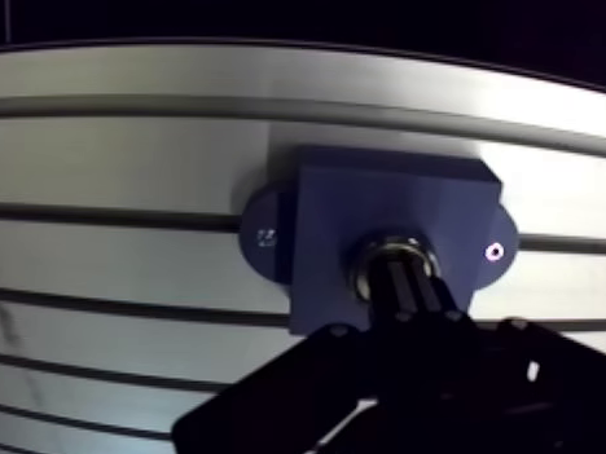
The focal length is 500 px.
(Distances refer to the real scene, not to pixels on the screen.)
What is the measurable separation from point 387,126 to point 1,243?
0.189 metres

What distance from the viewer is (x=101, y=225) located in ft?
0.685

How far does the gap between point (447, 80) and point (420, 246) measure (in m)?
0.064

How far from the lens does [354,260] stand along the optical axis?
7.17 inches

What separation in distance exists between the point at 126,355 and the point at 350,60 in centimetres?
18.3

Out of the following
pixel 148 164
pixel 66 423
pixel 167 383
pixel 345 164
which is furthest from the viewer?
pixel 66 423

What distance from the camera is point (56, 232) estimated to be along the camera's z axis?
21.0 cm

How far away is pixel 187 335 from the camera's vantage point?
0.777ft

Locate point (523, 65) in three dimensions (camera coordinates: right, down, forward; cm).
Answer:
(8.9, -6.6, 17.9)

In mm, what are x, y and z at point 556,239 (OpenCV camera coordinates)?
(121, 6, 216)

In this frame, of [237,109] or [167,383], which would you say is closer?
[237,109]

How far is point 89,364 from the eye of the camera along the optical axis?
0.249 metres

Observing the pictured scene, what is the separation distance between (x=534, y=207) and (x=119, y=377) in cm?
23.2

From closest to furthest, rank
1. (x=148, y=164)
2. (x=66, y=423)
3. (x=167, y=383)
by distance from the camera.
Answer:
(x=148, y=164) → (x=167, y=383) → (x=66, y=423)

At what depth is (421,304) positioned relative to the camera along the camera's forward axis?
0.475 feet

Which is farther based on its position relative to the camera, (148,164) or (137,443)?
(137,443)

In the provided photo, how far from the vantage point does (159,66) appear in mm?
176

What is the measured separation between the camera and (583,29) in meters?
0.171

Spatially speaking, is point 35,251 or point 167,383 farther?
point 167,383

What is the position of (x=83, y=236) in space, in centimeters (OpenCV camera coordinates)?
(-10.0, 0.4, 21.1)

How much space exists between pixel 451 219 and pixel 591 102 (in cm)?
8.3

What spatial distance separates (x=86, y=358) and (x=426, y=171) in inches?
7.90

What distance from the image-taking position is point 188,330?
0.236m
